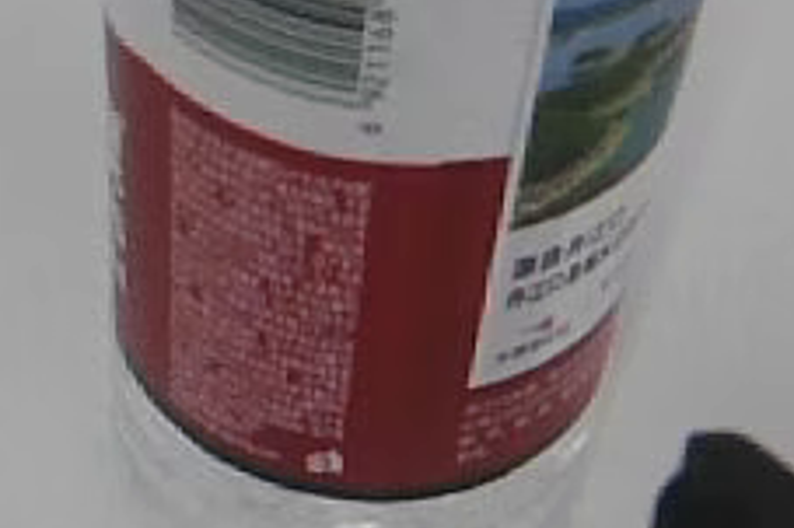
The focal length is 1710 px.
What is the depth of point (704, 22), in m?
0.327
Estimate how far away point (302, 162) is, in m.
0.170
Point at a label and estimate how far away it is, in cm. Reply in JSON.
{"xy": [400, 43], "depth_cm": 15.7}
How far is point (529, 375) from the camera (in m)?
0.194
